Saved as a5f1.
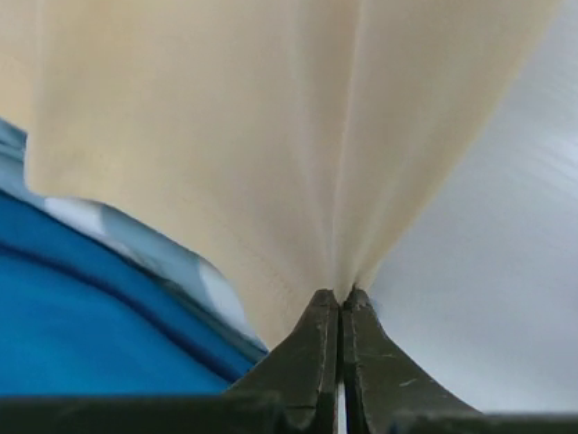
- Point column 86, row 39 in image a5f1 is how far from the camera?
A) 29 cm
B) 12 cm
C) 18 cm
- C
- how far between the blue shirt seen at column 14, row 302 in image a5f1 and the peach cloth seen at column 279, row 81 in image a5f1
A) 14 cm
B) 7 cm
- A
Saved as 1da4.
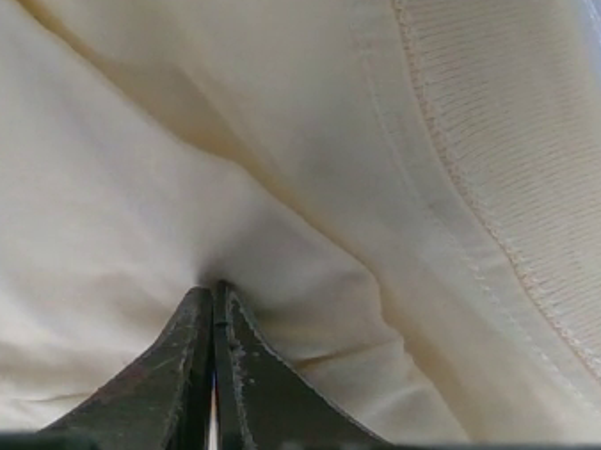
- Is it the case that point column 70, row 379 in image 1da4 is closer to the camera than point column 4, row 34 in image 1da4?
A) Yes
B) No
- B
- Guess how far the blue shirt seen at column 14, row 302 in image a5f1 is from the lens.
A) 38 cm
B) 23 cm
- B
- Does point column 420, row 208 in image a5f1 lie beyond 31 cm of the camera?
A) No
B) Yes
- A
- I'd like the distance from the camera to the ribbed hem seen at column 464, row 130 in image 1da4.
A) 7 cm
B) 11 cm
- B
